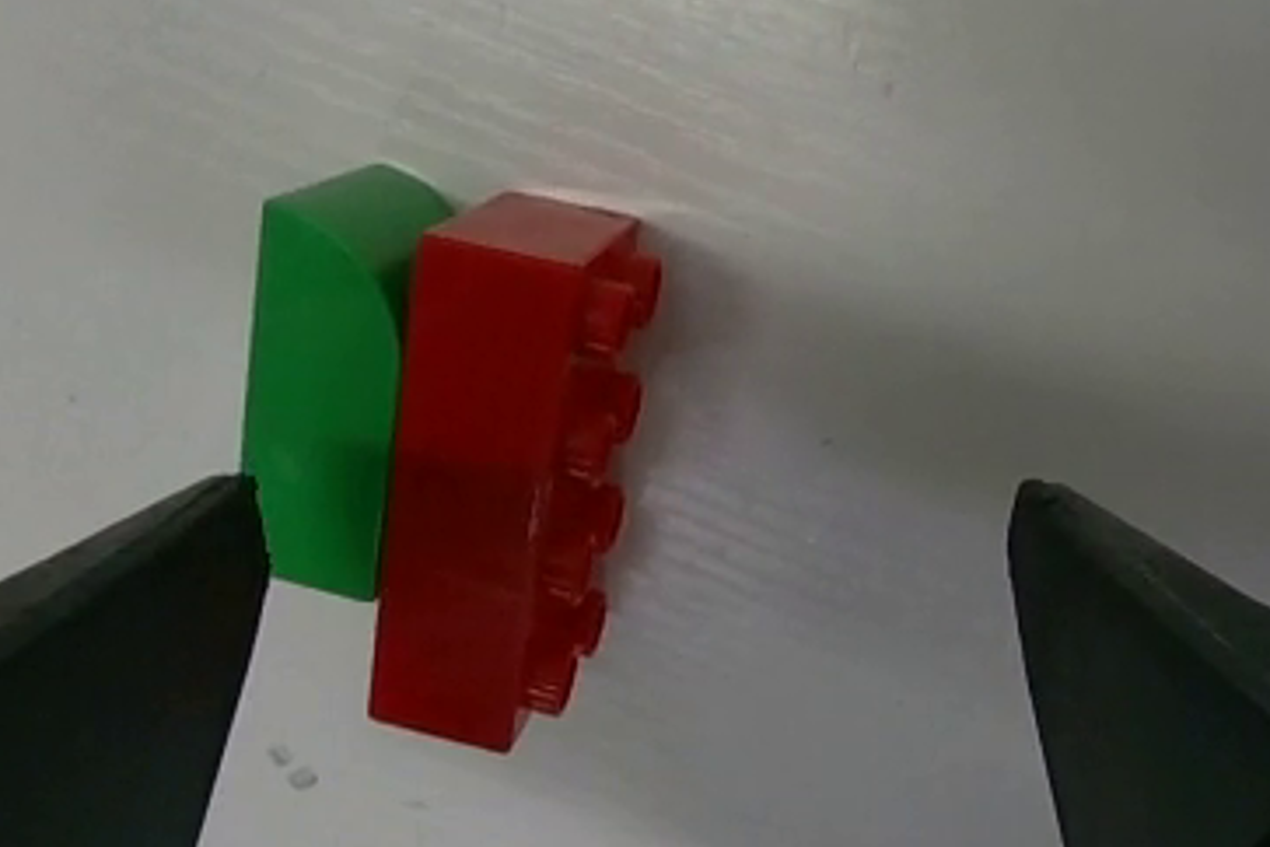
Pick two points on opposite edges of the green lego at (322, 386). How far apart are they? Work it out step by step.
True size ≈ 5.2 cm
Opposite edges: (285, 580), (365, 168)
Size in the image = √((365 - 285)² + (580 - 168)²) = 420 px
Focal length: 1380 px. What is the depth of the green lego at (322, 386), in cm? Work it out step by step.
Distance = focal length × true size / size in the image = 1380 × 5.2 / 420 = 17.1 cm
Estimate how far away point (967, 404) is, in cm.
17.7
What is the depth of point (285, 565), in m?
0.168
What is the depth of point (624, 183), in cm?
17.9
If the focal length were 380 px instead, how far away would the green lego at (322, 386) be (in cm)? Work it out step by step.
Distance = focal length × true size / size in the image = 380 × 5.2 / 420 = 4.7 cm
